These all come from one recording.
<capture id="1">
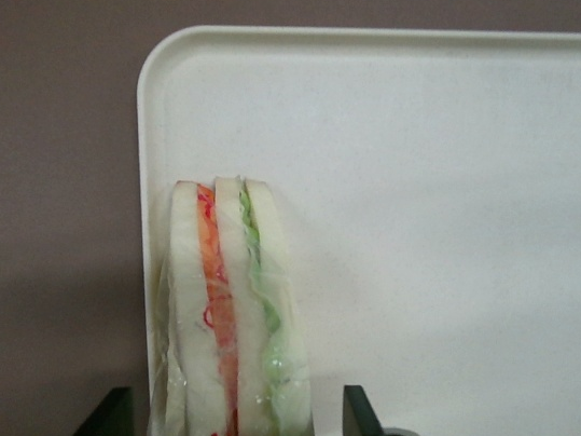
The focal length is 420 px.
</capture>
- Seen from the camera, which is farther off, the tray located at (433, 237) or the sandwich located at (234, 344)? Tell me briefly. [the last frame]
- The tray.
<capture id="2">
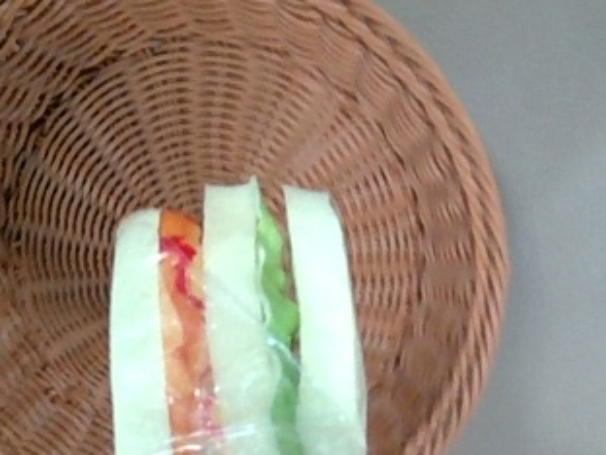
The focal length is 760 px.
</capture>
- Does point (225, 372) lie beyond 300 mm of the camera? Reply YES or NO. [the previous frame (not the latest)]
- NO
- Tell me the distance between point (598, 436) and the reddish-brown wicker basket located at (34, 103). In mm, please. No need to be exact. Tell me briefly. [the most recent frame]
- My estimate is 333 mm.
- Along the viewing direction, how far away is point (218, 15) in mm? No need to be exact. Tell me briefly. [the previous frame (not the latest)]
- It's 229 mm away.
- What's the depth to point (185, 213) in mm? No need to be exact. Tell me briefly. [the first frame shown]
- Point (185, 213) sits about 182 mm away.
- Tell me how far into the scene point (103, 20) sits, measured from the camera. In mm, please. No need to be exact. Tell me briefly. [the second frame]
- 365 mm.
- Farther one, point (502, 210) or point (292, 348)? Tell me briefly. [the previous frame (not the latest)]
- Point (502, 210), I'd say.
